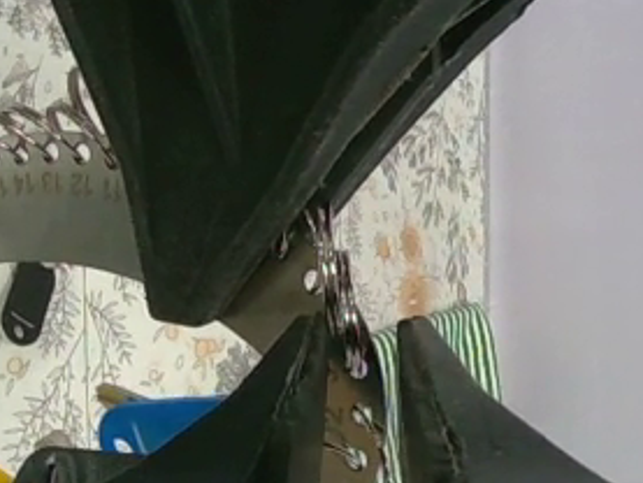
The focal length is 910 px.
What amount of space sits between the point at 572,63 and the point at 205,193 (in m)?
0.71

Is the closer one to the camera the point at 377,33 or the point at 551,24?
the point at 377,33

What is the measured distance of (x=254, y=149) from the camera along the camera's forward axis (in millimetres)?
137

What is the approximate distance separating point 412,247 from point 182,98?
0.56 meters

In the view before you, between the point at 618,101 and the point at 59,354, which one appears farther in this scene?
the point at 618,101

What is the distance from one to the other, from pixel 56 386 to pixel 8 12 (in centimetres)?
18.1

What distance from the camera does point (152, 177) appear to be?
151 mm

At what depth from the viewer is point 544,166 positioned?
2.623 ft

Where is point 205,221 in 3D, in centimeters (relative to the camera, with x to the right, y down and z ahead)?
(-1.9, -0.3, 14.8)

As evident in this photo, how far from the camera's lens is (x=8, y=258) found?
7.75 inches

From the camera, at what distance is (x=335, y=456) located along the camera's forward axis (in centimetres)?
15.6

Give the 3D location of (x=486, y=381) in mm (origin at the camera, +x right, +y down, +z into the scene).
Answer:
(134, 114, 735)

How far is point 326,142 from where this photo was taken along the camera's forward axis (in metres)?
0.13

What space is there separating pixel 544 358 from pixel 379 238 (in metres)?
0.21

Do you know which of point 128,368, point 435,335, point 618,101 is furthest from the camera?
point 618,101

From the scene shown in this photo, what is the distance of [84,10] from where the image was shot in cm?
14.0

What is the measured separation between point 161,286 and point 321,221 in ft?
0.10

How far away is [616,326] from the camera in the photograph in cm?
73.0

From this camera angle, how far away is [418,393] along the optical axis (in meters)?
0.11

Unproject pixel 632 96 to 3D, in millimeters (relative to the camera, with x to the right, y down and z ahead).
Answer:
(265, -124, 757)

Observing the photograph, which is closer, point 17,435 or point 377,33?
point 377,33

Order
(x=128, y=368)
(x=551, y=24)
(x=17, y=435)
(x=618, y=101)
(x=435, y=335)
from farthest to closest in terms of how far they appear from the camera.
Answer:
(x=551, y=24) > (x=618, y=101) > (x=128, y=368) > (x=17, y=435) > (x=435, y=335)

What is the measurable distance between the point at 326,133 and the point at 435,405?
4.3cm
